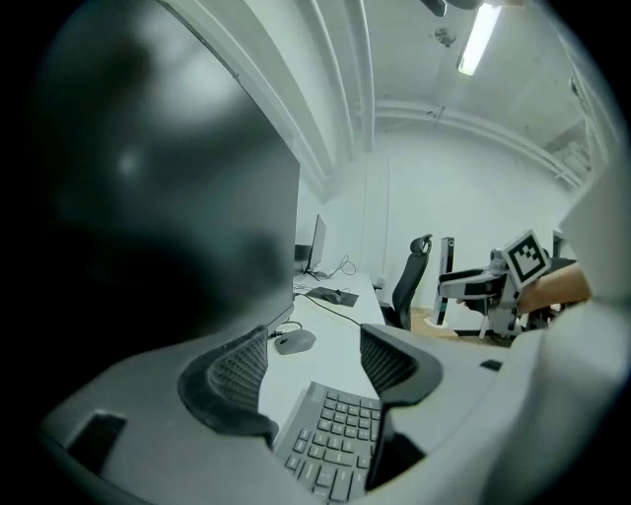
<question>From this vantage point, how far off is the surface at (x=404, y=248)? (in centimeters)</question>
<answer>Approximately 167 centimeters.</answer>
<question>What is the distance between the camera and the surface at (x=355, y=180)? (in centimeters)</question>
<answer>Approximately 184 centimeters.</answer>
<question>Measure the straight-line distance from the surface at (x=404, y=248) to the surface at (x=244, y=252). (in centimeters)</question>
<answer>Approximately 191 centimeters.</answer>
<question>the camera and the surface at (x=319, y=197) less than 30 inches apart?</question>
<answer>Nope.</answer>
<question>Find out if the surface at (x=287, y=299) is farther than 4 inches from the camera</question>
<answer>Yep.</answer>
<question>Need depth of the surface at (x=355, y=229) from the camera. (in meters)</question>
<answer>Approximately 1.85 meters.</answer>
